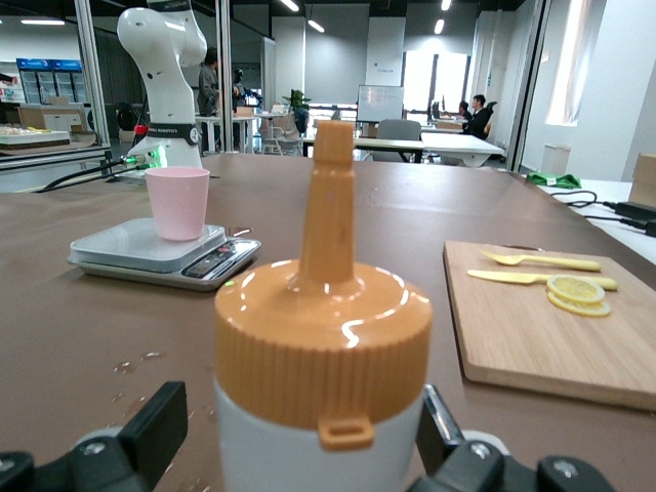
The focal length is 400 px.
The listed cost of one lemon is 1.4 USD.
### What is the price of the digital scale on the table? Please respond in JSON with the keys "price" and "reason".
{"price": null, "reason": "The price cannot be determined from the photo."}

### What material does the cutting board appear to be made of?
It appears to be wood.

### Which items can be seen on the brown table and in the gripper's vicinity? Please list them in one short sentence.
A squeeze bottle with an orange top, a pink cup, a scale, a cutting board, yellow utensils, lemon slices and a white robot arm are visible.

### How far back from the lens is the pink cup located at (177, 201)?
47.1 cm

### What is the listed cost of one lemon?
1.4 USD

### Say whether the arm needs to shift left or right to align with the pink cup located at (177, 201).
Left

